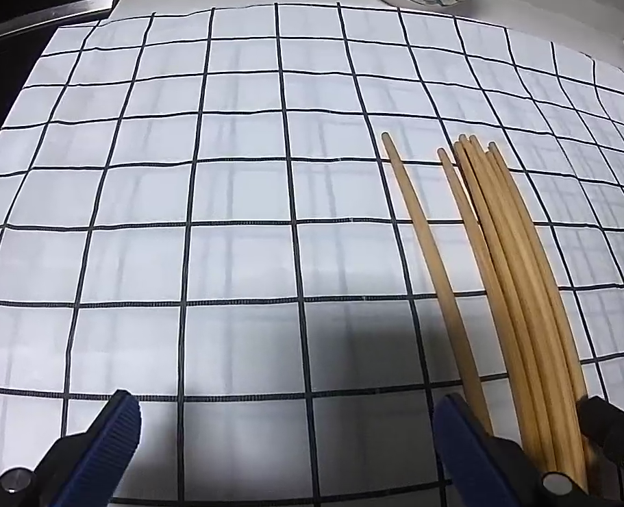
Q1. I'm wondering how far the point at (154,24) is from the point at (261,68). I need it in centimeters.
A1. Approximately 10.0cm.

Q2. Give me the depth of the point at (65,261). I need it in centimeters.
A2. Approximately 16.5cm.

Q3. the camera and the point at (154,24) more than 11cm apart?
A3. Yes.

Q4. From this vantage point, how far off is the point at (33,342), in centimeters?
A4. Approximately 14.3cm.

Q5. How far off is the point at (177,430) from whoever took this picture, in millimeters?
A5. Approximately 135mm.

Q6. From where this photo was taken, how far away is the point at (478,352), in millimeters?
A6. Approximately 164mm.

